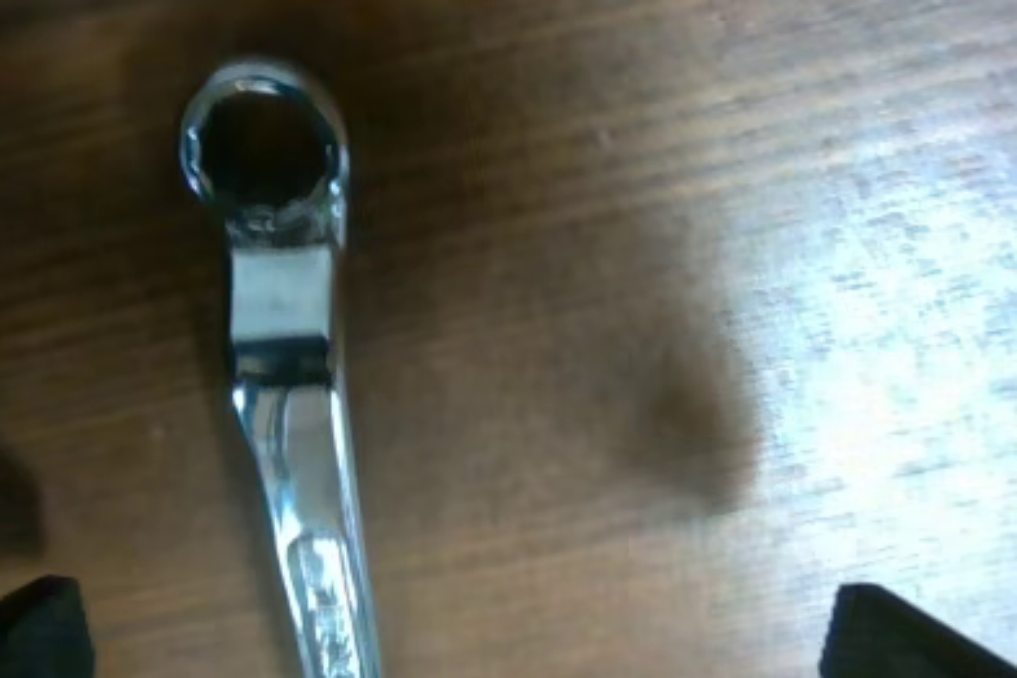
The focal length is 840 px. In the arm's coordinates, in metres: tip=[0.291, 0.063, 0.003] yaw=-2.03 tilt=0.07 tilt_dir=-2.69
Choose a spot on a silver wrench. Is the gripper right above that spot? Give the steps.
Silver wrench: at (288, 229)
Going straight down, the gripper lands at: (448, 533)
Gap right in the image ~ -0.016 m
Gap up in the image ~ 0.044 m
Image right, in the arm's axes = (cos(yaw), sin(yaw)) = (cos(-2.03), sin(-2.03)) = (-0.443, -0.896)
Image up, in the arm's axes = (-sin(yaw), cos(yaw)) = (0.896, -0.443)
Move = gap right * image right + gap up * image up = -0.016 * (-0.443, -0.896) + 0.044 * (0.896, -0.443) = (0.047, -0.005) m
Goal = tip + move = (0.291, 0.063) + (0.047, -0.005) = (0.338, 0.058) m
Distance to move = sqrt(0.047**2 + (-0.005)**2) = 0.047 m
Lined up (within 0.02 m)? 0.047 >= 0.02, so no
